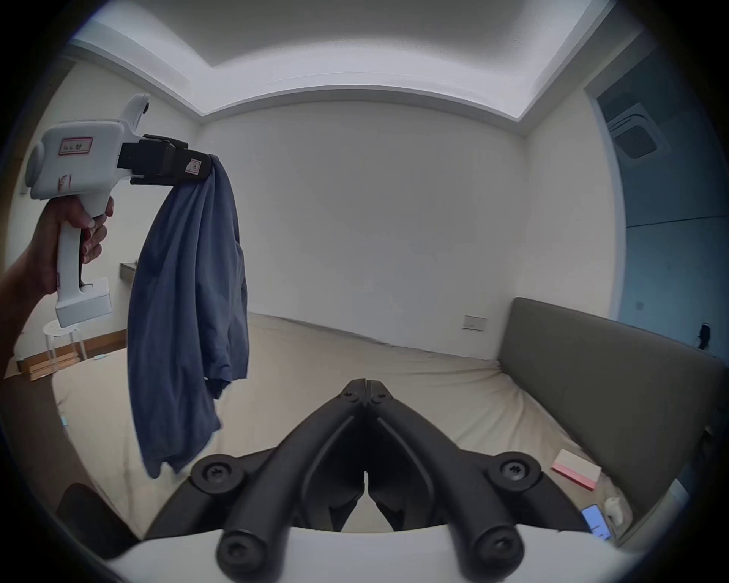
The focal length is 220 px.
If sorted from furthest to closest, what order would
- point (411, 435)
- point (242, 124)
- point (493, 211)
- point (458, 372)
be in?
point (242, 124), point (493, 211), point (458, 372), point (411, 435)

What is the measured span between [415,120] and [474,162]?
1.815ft

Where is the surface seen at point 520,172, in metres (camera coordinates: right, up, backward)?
(1.233, 0.946, -1.243)

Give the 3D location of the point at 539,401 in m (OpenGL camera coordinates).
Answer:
(0.905, -0.561, -0.778)

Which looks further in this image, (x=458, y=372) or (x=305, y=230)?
(x=305, y=230)

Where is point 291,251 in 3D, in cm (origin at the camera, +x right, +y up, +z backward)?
(-53.4, 29.5, -150.3)

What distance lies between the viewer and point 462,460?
0.049 meters

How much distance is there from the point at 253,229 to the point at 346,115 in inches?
46.65

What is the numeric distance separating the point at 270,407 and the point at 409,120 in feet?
6.439

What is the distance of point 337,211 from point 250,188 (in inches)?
31.69

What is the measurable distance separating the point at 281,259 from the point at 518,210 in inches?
71.85

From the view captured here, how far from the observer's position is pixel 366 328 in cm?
149.8

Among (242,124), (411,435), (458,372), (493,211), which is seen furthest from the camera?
(242,124)

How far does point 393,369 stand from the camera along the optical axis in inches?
42.98

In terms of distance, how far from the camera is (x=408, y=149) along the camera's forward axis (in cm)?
133.5

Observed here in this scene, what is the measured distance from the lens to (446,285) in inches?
55.41

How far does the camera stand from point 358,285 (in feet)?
4.833

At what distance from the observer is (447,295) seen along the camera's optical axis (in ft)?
4.637

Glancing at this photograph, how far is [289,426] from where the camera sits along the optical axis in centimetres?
54.9

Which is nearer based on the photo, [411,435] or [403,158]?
[411,435]

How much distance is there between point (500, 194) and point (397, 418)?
1748mm

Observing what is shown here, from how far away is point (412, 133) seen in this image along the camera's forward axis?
1316 millimetres

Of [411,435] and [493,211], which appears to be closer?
[411,435]
